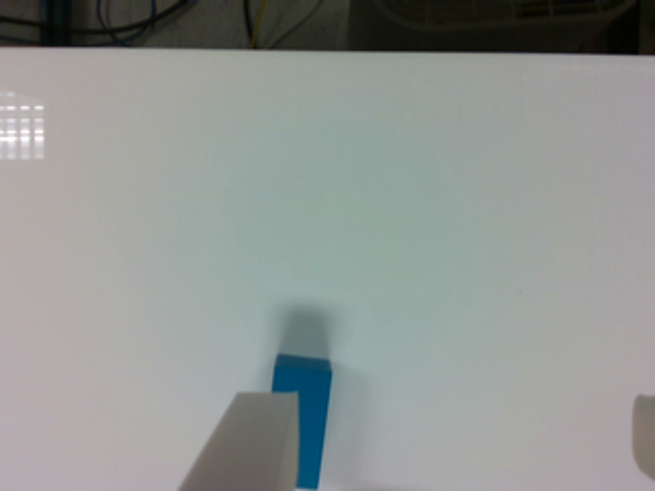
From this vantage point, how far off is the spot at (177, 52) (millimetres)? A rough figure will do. 333 mm
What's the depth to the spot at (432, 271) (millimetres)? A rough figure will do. 338 mm
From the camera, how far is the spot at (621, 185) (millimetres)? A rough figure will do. 337 mm
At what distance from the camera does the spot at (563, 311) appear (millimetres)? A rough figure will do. 339 mm
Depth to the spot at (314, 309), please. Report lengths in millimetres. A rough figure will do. 339 mm
